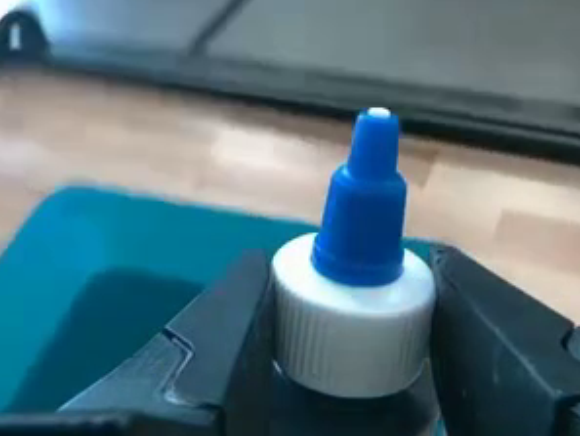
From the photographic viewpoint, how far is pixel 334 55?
6.504 ft

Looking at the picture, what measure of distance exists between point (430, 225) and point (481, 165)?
6.9cm

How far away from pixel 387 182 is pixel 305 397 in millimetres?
34

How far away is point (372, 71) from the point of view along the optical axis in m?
1.900

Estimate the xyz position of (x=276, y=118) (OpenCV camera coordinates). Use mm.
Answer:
(-11, -82, 520)

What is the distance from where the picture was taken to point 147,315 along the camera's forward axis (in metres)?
0.403

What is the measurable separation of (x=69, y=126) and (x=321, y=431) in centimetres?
51.1

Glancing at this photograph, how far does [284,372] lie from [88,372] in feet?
1.027

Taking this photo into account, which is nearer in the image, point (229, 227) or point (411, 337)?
point (411, 337)

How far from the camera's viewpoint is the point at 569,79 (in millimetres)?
1744

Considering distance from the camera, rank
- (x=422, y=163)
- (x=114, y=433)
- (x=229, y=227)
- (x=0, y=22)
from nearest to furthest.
(x=114, y=433) → (x=229, y=227) → (x=422, y=163) → (x=0, y=22)

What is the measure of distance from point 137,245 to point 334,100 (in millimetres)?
198

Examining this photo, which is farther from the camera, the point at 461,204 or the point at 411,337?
the point at 461,204

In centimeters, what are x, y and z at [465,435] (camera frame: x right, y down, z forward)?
(2.3, 2.9, 8.6)

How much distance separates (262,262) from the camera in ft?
0.327

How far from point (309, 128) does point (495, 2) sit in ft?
5.930

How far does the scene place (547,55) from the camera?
5.991 feet

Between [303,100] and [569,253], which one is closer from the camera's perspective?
[569,253]

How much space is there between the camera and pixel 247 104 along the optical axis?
0.540 meters

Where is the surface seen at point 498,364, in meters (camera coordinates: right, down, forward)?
(0.024, 0.017, 0.073)

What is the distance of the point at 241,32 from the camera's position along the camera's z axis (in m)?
2.151

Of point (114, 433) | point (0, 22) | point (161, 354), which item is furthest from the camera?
point (0, 22)

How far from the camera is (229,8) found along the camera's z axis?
2276mm
